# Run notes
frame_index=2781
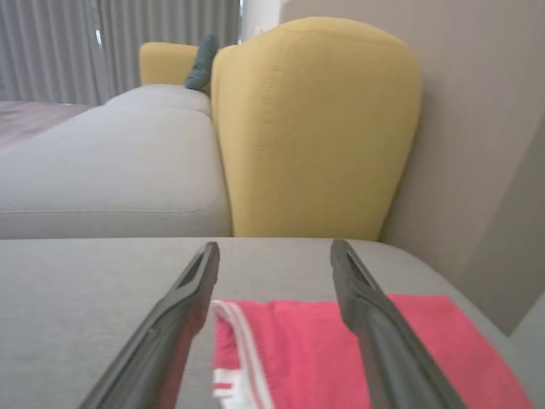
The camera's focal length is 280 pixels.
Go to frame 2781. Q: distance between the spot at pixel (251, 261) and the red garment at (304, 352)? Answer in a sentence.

The actual distance between the spot at pixel (251, 261) and the red garment at (304, 352) is close to 188 millimeters.

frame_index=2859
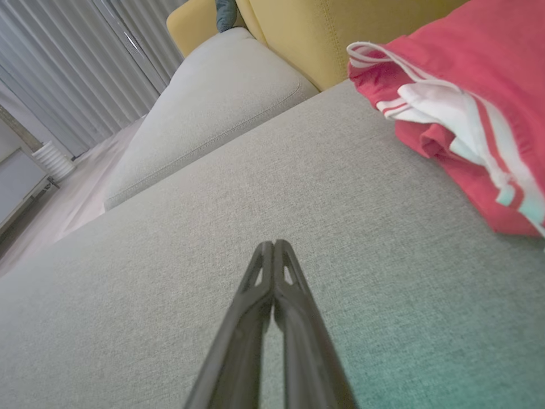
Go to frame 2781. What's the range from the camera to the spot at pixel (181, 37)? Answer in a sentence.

The estimated depth of the spot at pixel (181, 37) from the camera is 3168 millimeters.

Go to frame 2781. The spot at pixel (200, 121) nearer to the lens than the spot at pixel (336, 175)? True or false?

False.

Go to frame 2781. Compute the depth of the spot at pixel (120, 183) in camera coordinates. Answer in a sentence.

The camera sees the spot at pixel (120, 183) at a depth of 564 millimeters.

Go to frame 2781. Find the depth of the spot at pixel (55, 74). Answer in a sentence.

The camera's distance to the spot at pixel (55, 74) comes out to 3024 millimeters.

